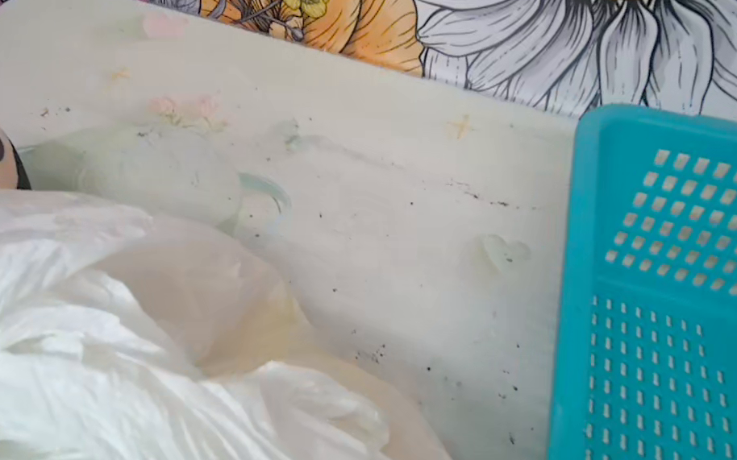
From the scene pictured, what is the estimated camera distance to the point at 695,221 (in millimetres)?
361

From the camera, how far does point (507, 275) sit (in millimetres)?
402

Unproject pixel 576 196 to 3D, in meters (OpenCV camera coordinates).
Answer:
(0.104, -0.015, 0.295)

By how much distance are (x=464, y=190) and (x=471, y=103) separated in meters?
0.107

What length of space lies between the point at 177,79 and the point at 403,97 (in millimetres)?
214

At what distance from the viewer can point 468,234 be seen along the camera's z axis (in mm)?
421

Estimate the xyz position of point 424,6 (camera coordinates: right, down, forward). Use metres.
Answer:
(0.048, -0.192, 0.523)

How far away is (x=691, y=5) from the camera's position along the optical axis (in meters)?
0.455

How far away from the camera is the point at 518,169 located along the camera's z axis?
47.1cm

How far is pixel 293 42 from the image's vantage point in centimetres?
59.6

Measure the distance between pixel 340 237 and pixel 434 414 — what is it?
139 mm

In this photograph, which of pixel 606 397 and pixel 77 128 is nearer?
pixel 606 397

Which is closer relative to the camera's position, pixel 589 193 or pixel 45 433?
pixel 45 433

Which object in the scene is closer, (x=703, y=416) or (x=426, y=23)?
(x=703, y=416)

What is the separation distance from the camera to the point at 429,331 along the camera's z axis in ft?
1.189

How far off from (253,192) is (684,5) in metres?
0.357

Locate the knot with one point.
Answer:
(243, 397)

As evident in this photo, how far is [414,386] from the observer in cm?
33.5
